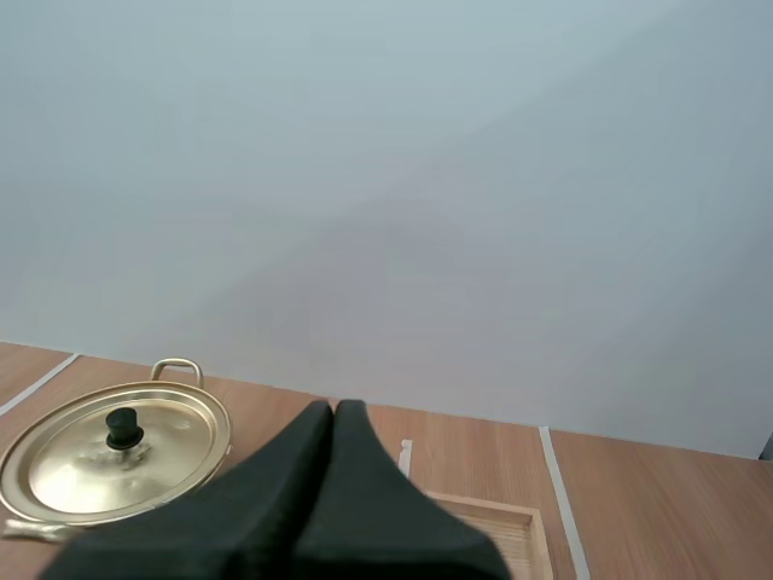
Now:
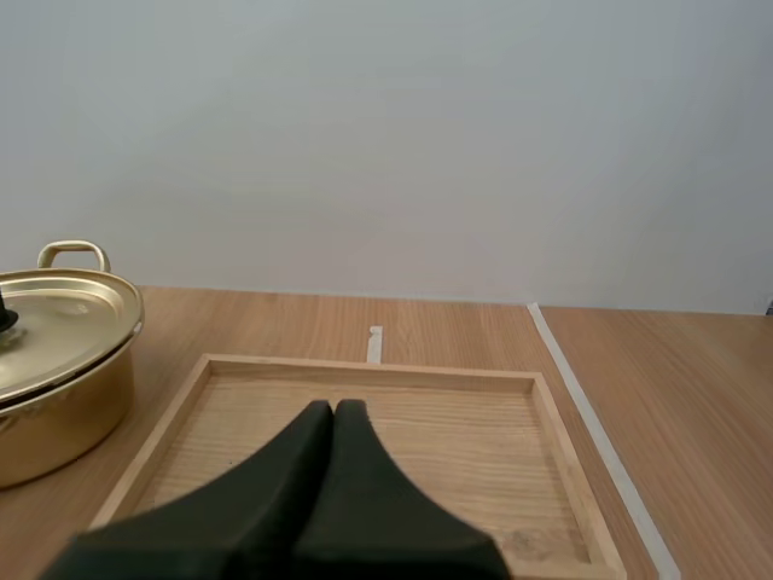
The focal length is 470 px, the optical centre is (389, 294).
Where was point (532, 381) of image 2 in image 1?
[530, 517]
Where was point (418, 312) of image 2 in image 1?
[443, 427]
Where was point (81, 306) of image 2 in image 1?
[185, 421]
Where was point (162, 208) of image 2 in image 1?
[242, 321]
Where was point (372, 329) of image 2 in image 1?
[403, 442]
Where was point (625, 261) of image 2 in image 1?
[627, 401]
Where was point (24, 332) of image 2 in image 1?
[148, 447]
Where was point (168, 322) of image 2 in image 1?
[238, 418]
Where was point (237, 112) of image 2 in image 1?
[311, 260]
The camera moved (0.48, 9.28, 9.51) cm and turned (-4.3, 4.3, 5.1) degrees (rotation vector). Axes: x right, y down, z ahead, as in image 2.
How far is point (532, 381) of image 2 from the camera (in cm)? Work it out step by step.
Match in image 1: (530, 517)
Lens distortion: small
Without the rotation = (530, 517) rotated by (4.3, -4.3, -5.1) degrees = (505, 460)
Parallax in y = 460 - 381 = 79 px
Pixels from centre = 460 - 294 = 166 px
Depth = (focal length * move down - pixels from centre * move ahead) / parallax = (470 * 9.28 - 166 * 9.51) / 79 = (4361.6 - 1578.66) / 79 = 2782.94 / 79 = 35.2 cm
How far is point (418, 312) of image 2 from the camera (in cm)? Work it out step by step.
Match in image 1: (443, 427)
Lens distortion: small
Without the rotation = (443, 427) rotated by (4.3, -4.3, -5.1) degrees = (417, 385)
Parallax in y = 385 - 312 = 73 px
Pixels from centre = 385 - 294 = 91 px
Depth = (focal length * move down - pixels from centre * move ahead) / parallax = (470 * 9.28 - 91 * 9.51) / 73 = (4361.6 - 865.41) / 73 = 3496.19 / 73 = 47.9 cm
